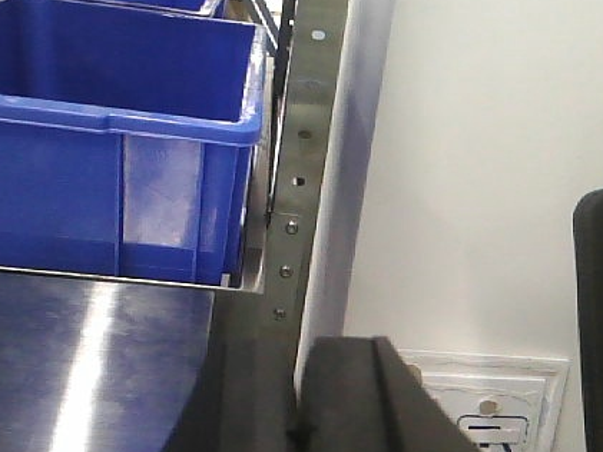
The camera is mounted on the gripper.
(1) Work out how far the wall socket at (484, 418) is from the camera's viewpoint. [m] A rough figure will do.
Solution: 0.89 m
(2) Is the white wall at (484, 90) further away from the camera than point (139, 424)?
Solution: yes
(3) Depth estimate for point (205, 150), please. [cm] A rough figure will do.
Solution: 55 cm
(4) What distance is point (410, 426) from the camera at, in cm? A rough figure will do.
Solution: 9 cm
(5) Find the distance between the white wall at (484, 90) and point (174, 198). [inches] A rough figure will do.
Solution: 15 in
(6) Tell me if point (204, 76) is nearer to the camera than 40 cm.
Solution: no
